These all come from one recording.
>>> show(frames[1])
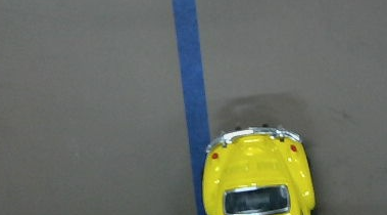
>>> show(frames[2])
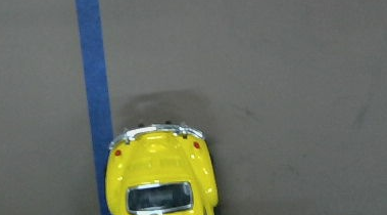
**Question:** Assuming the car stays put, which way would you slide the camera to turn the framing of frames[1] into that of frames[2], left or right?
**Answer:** right

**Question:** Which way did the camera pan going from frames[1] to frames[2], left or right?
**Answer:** right

